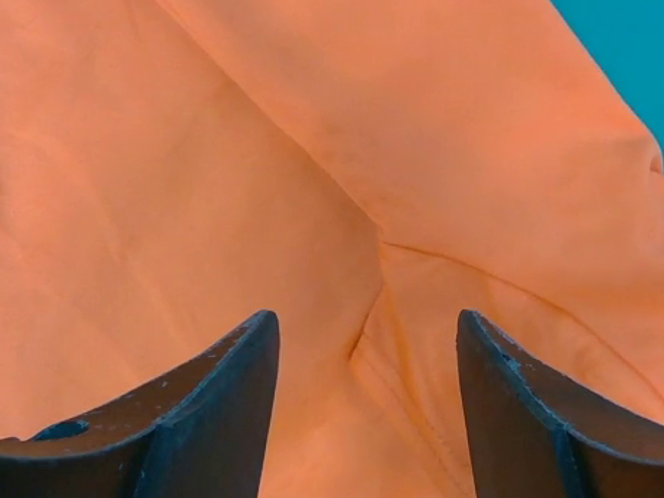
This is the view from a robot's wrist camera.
(1) Tell me if the orange cloth @ [135, 156] is nearer to the camera than 80 millimeters. Reply YES or NO.
Solution: NO
(2) Need depth of the point at [648, 3] from the camera.
Solution: 230 millimeters
(3) If I'm looking through this camera, how far away is the point at [528, 410]?
Solution: 83 millimeters
(4) Depth reading at the point at [9, 13]?
Solution: 197 millimeters
(5) Estimate depth: the point at [138, 413].
Solution: 85 millimeters
(6) Depth reading at the point at [352, 39]?
Solution: 214 millimeters
(7) How far is the point at [172, 465] from where the picture was taken?
Solution: 73 millimeters
(8) Now find how far the point at [648, 3] is from the orange cloth @ [135, 156].
Solution: 218 millimeters
